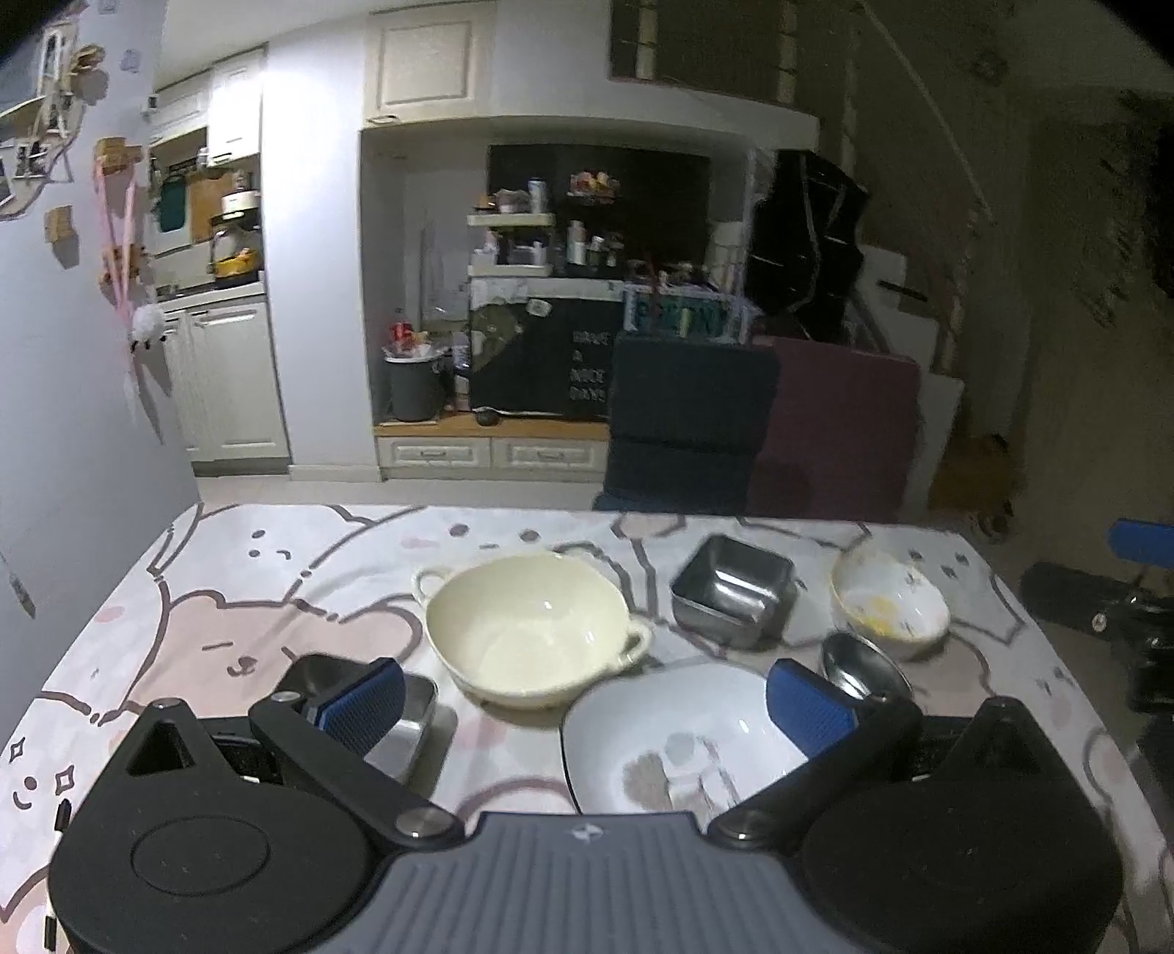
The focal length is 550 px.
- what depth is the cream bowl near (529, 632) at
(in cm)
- 52.9 cm
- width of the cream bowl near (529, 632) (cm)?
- 18.0 cm
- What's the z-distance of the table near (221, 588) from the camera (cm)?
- 54.0 cm
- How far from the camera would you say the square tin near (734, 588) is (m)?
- 0.604 m
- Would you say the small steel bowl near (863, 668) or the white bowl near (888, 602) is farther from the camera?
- the white bowl
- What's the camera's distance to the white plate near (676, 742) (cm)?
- 42.7 cm
